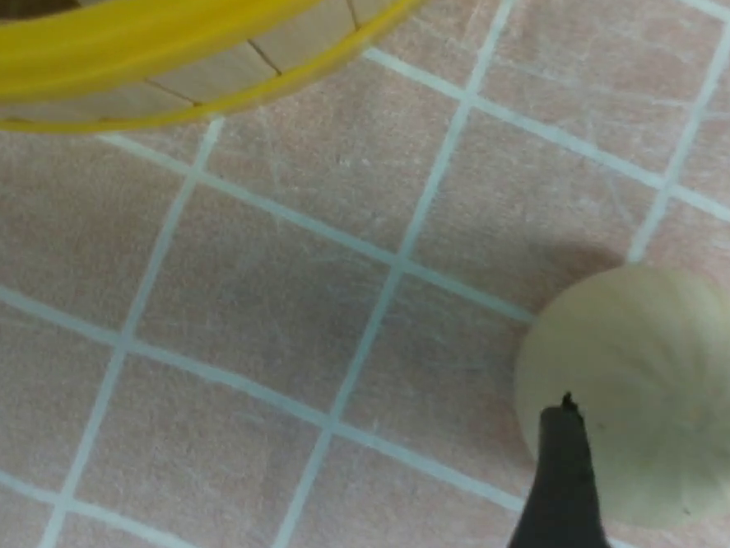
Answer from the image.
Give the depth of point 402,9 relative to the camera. 15.8cm
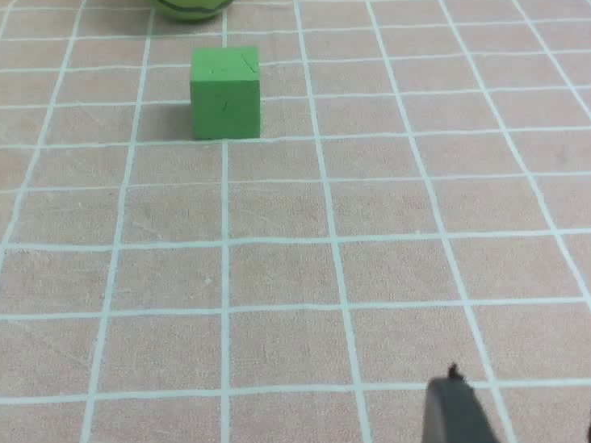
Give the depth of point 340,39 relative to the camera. 46.7cm
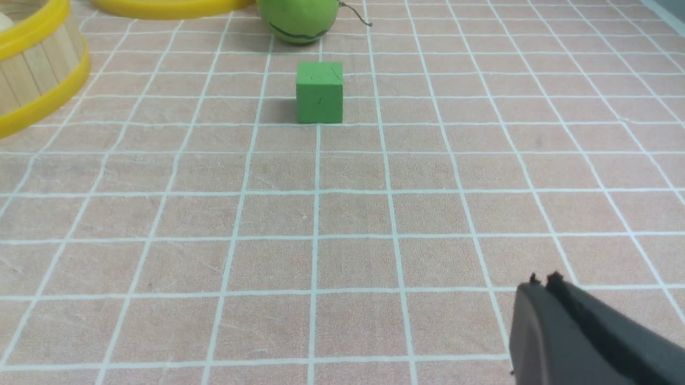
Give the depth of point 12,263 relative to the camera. 27.3cm
